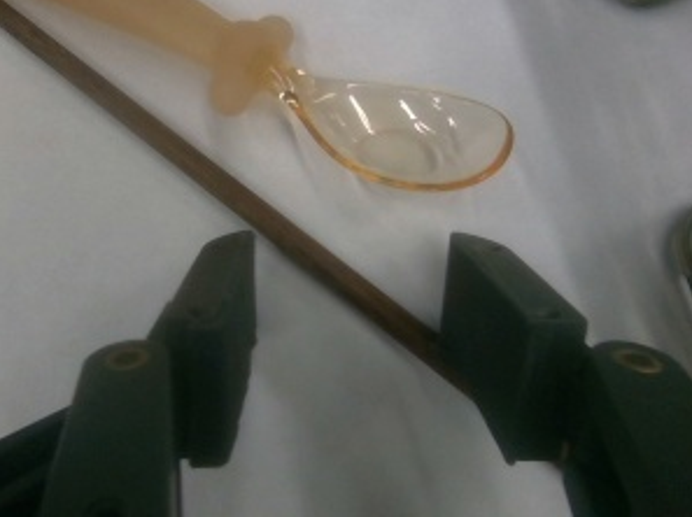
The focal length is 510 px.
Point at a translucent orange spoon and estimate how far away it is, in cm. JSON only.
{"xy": [422, 138], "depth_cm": 11.3}
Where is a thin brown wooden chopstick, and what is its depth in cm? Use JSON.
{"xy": [297, 243], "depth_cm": 11.1}
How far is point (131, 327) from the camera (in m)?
0.110
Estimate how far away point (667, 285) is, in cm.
11.1
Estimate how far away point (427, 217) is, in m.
0.112
